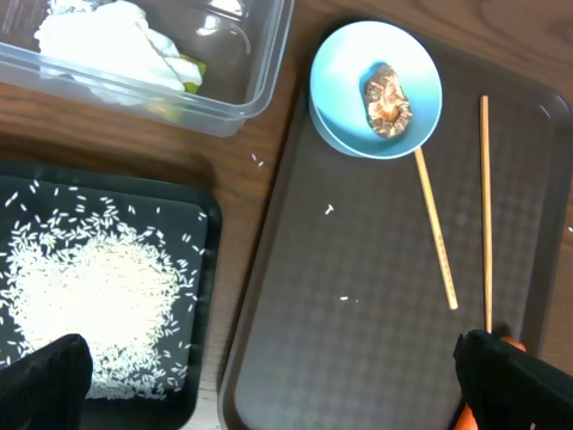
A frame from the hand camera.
Which way is the point at column 368, row 348 from the fingertips, left or right, and how far? Measure in mm. A rough figure will do.
right: 87
how far ahead along the gripper direction is the small light-blue bowl at column 350, row 109
Measure in mm. A rough figure will do.
305
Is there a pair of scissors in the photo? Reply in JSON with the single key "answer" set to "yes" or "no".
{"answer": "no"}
What left-right shift would put the TCP in line with the small light-blue bowl at column 350, row 109? Measure in mm. A rough figure will do.
right: 72
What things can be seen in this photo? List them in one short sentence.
There are two dark trays, white rice-like grains, a light blue bowl holding a wrinkled brown item, two thin wooden sticks, a clear plastic container with something white and crumpled inside, and an orange-red object on a wooden surface.
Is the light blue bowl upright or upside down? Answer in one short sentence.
The light blue bowl is upright.
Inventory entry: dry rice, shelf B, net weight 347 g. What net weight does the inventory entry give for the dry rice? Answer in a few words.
347 g
